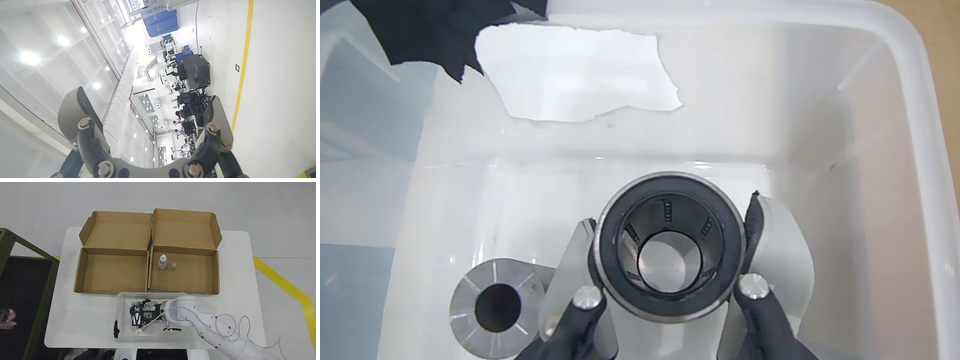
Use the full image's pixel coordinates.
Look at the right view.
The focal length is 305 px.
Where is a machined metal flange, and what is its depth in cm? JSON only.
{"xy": [470, 293], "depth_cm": 11.6}
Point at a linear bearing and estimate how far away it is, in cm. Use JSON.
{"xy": [612, 242], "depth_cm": 10.6}
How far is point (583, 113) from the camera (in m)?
0.142
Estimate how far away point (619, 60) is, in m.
0.110
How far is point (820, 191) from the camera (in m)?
0.137
